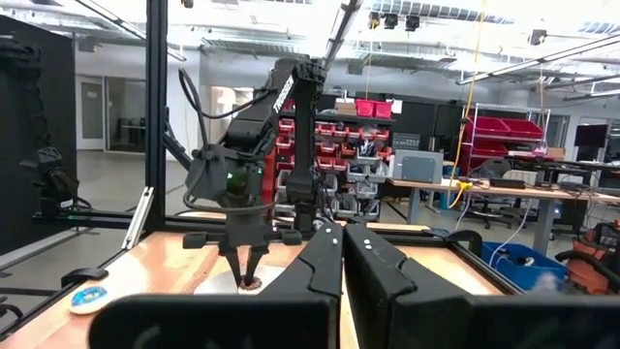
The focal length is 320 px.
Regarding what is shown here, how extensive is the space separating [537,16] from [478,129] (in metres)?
1.53

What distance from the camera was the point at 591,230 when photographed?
7.270 feet

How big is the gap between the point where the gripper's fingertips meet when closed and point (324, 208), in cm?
71.3

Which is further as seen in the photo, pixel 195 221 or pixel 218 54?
pixel 218 54

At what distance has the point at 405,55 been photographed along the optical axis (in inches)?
181.57

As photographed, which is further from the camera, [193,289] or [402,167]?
[402,167]

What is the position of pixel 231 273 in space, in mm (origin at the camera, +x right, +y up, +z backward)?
(-133, -164, -525)

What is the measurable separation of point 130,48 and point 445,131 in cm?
455.0

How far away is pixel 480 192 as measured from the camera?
226.5 cm

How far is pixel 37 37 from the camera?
2.27m

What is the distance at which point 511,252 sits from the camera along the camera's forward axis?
242.8 cm

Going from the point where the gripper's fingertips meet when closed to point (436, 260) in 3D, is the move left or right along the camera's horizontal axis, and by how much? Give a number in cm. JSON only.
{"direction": "right", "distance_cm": 26.5}

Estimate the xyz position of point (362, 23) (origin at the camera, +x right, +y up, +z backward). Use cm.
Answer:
(69.7, 202.4, -416.5)

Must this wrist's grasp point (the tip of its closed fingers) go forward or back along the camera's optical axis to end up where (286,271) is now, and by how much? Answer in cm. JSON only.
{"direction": "back", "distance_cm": 4.1}

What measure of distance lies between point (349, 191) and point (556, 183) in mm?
2040

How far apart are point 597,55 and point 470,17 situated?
2.22 meters

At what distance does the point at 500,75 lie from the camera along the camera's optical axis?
4.79 m

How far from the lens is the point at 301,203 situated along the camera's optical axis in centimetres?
76.5

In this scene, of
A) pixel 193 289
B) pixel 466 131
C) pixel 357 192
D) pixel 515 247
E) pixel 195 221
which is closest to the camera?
pixel 193 289

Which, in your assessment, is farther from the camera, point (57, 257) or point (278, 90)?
point (57, 257)

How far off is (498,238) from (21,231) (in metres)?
4.07

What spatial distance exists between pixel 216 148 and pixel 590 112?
607.4 cm

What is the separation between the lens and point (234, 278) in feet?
1.61

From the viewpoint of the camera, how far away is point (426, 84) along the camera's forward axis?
15.493 ft

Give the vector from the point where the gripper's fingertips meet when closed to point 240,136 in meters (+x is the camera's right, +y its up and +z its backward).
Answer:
(-0.116, 0.078, -0.366)

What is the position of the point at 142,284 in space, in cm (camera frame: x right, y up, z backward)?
(-27.1, -17.6, -50.3)

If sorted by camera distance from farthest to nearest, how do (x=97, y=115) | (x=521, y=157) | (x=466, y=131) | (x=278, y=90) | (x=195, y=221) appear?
1. (x=97, y=115)
2. (x=466, y=131)
3. (x=521, y=157)
4. (x=195, y=221)
5. (x=278, y=90)
